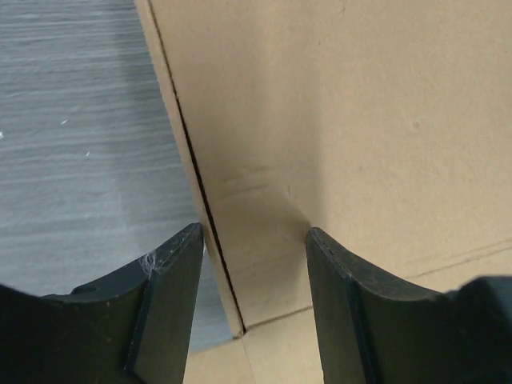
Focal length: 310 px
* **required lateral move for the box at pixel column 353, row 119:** right
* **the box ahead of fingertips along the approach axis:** 47 millimeters
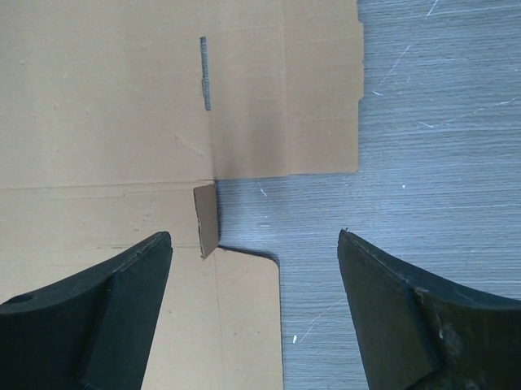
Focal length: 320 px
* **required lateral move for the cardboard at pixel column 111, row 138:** left
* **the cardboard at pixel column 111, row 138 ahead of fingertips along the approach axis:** 142 millimeters
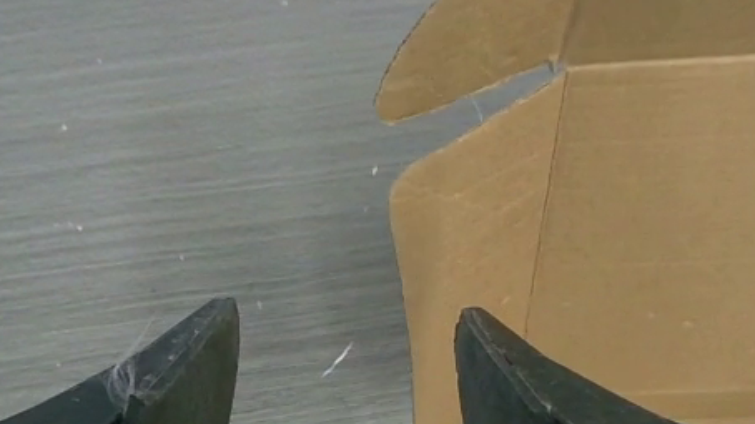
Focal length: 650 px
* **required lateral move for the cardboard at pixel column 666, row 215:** right
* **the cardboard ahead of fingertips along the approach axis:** 73 millimeters
